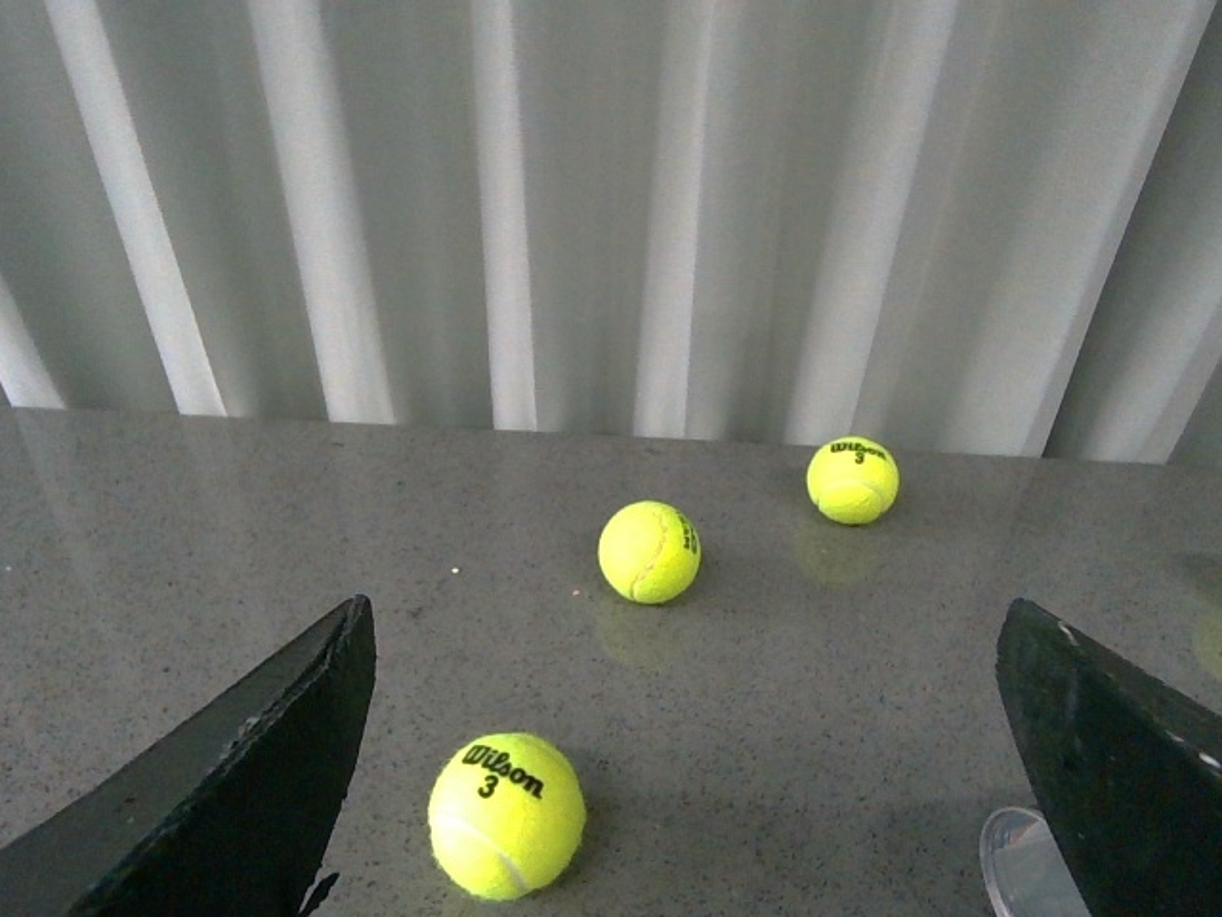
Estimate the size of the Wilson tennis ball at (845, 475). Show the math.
Physical span ≈ 6.7 cm
Opposite edges: (812, 459), (892, 499)
Span in pixels = √((892 − 812)² + (499 − 459)²) = 89 px
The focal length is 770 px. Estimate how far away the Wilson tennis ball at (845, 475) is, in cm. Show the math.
Distance = focal length × physical span / span in pixels = 770 × 6.7 / 89 = 58.0 cm
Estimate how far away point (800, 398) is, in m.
0.701
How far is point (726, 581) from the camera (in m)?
0.539
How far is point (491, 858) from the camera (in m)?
0.308
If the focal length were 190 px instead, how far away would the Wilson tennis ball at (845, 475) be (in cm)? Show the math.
Distance = focal length × physical span / span in pixels = 190 × 6.7 / 89 = 14.3 cm
